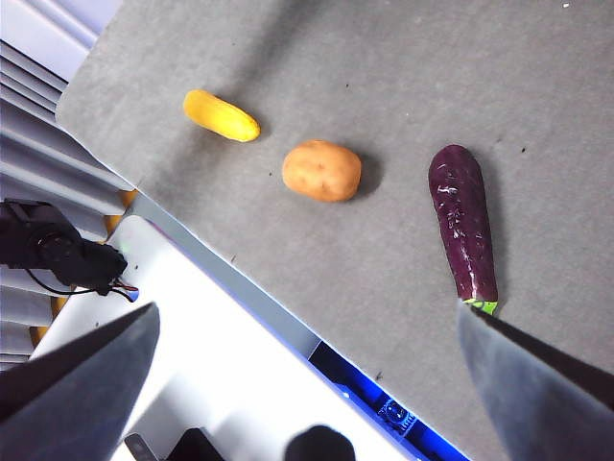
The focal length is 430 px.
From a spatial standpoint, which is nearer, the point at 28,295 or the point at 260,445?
the point at 260,445

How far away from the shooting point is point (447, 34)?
47.5 centimetres

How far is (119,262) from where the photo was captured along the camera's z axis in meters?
0.584

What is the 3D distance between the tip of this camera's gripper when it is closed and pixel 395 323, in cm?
29.2

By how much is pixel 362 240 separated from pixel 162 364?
0.283 metres

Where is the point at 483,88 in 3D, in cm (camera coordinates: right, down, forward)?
(17.0, -14.1, 43.8)

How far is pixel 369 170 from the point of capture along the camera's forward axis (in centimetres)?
46.9

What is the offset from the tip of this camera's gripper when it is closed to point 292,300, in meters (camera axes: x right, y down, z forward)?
(-0.024, 0.050, 0.330)

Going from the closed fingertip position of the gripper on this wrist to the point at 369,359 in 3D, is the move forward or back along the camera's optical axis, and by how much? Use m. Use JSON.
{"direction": "forward", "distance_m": 0.274}

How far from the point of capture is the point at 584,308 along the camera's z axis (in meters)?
0.344

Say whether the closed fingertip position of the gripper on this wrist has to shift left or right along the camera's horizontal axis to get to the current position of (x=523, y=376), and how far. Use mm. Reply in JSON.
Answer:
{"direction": "right", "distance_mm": 48}

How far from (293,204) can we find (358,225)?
88 millimetres

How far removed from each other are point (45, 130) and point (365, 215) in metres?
1.380

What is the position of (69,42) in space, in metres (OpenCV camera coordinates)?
(-0.749, -0.570, 1.326)

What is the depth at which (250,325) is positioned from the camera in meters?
0.478

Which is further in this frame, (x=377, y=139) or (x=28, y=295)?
(x=28, y=295)

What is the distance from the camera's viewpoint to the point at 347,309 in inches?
17.04

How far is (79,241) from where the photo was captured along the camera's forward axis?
52.0cm

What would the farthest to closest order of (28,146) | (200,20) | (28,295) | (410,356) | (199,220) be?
(28,295)
(28,146)
(200,20)
(199,220)
(410,356)

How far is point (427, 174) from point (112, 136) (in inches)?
20.22

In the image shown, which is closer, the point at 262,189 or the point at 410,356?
the point at 410,356

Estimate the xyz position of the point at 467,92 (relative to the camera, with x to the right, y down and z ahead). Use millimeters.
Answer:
(156, -139, 444)

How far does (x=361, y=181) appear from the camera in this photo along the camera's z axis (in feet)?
1.540

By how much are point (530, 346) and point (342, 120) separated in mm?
431

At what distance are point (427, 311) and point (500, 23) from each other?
1.006 feet

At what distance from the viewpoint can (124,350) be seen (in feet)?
0.343

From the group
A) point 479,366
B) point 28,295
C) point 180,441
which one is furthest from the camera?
point 28,295
